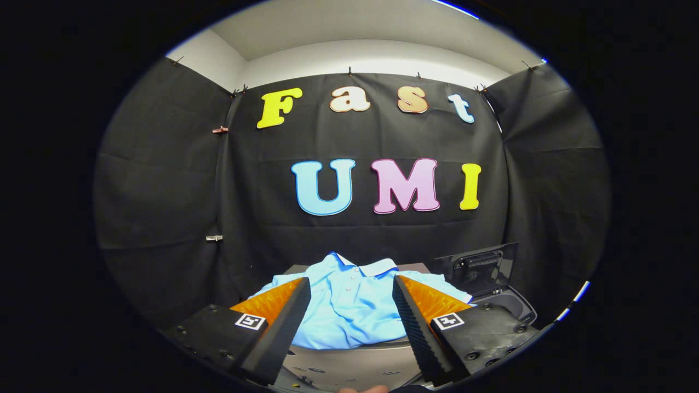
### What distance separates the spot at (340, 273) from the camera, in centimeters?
36.8 cm

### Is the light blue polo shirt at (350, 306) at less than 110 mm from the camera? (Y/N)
N

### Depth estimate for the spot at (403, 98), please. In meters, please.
0.900 m

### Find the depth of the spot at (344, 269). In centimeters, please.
38.5 cm

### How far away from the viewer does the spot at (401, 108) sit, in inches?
35.3 in

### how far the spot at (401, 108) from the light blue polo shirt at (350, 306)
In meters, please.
1.073 m

